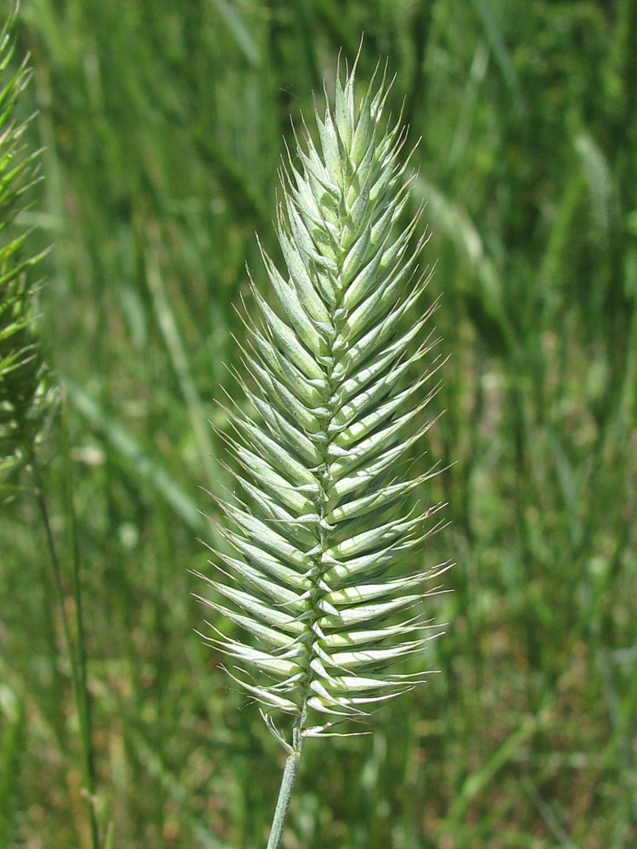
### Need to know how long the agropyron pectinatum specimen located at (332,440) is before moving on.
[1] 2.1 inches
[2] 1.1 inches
[1] 2.1 inches

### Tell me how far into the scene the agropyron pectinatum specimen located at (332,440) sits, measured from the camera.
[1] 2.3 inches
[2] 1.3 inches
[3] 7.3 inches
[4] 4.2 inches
[4] 4.2 inches

